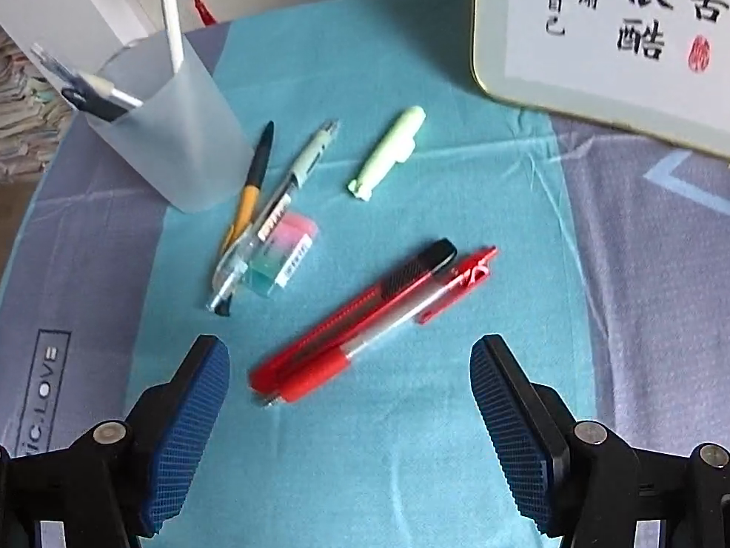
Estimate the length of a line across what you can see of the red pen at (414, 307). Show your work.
Real span ≈ 12.8 cm
Opposite edges: (278, 399), (495, 254)
Apparent span = √((495 − 278)² + (399 − 254)²) = 261 px
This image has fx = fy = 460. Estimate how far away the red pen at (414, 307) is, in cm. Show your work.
Depth = focal length × real span / apparent span = 460 × 12.8 / 261 = 22.6 cm
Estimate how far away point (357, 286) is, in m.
0.234
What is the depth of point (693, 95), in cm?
19.8
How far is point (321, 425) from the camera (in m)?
0.203
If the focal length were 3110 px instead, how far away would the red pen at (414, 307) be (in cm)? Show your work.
Depth = focal length × real span / apparent span = 3110 × 12.8 / 261 = 152.5 cm
